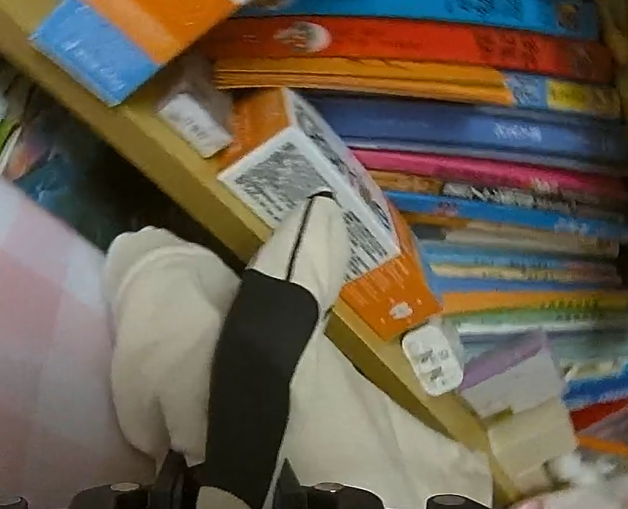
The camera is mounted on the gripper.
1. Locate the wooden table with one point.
Wooden table not found.
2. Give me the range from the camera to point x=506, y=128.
28.4 cm.
